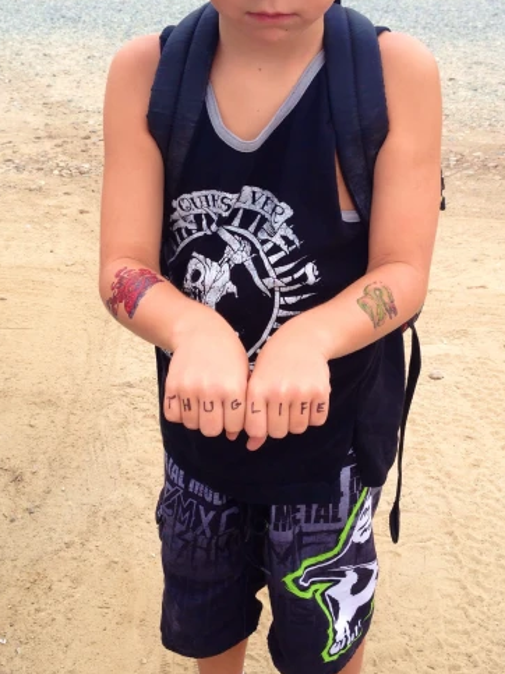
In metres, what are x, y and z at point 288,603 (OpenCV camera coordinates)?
(0.06, 0.45, 1.70)

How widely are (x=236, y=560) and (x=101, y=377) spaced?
1.62 m

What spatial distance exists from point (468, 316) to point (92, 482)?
150 cm

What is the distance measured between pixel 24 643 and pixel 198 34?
1529 millimetres

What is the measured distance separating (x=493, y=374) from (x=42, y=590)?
158cm

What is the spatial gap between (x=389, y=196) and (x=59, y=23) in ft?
23.6

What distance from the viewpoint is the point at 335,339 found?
1329mm

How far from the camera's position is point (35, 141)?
5221 mm

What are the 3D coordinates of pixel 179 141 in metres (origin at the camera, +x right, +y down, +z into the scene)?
(-0.11, -0.28, 1.43)

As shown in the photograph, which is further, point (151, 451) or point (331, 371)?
point (151, 451)

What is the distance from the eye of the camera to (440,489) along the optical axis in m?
2.77

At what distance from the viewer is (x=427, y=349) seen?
3.36 metres

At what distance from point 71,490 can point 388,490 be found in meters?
0.89

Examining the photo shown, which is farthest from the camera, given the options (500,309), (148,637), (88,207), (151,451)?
(88,207)

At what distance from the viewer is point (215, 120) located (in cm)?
143

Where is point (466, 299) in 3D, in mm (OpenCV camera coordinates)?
(796, -140, 3642)

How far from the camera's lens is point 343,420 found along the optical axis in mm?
1599

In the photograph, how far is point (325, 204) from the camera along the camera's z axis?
1434mm

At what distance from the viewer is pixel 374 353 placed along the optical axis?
1.62m

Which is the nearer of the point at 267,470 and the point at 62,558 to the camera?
the point at 267,470

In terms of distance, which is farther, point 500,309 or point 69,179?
point 69,179

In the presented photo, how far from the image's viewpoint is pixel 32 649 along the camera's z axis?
7.64 feet

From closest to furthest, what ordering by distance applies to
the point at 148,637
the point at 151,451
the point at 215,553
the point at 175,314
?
the point at 175,314 < the point at 215,553 < the point at 148,637 < the point at 151,451
